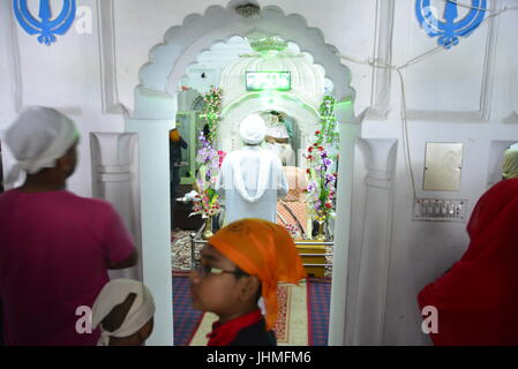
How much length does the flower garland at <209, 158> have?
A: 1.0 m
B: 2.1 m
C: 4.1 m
A
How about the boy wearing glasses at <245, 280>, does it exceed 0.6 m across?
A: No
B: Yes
A
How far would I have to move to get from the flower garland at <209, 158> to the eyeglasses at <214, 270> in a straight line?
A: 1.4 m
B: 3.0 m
B
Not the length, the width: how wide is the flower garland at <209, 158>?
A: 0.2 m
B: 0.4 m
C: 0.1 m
A
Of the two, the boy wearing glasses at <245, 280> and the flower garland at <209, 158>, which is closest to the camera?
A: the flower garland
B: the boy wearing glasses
B
